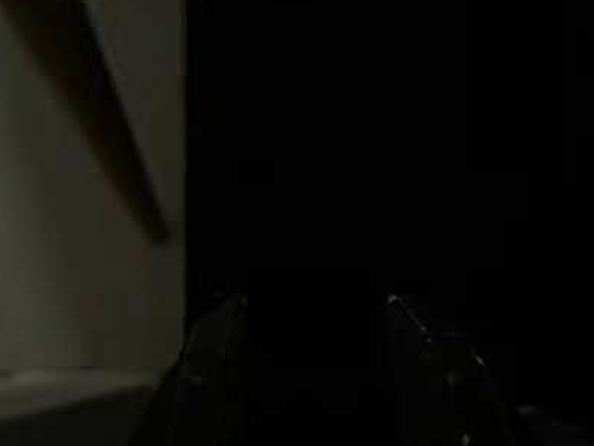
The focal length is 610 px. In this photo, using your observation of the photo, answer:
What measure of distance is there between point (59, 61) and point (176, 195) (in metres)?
0.34

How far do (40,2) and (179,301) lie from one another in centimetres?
42.5

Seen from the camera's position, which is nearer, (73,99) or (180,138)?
(73,99)

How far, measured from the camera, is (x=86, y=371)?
0.71 metres

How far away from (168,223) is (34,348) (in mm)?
225

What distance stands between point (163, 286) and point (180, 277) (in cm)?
2.3

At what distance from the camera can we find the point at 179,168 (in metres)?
0.73

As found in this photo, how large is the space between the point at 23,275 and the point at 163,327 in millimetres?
194

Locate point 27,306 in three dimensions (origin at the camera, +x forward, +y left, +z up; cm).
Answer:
(72.8, 33.2, -10.3)

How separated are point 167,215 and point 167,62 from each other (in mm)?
195

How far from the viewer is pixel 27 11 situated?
0.35 meters

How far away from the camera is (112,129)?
48.1 cm

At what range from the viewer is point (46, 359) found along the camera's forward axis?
2.340 ft

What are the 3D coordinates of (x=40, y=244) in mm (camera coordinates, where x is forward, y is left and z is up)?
(742, 322, -27)

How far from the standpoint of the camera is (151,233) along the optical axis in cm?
69.5

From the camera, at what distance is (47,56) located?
1.276 feet

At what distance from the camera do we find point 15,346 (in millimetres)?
719

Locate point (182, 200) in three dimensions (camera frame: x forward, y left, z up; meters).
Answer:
(0.726, 0.139, 0.027)

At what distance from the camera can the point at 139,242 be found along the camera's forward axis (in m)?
0.73
